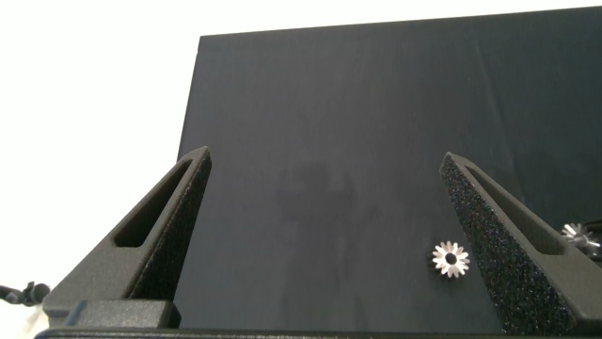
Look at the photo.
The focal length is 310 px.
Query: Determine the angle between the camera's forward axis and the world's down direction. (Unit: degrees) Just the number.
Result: 26
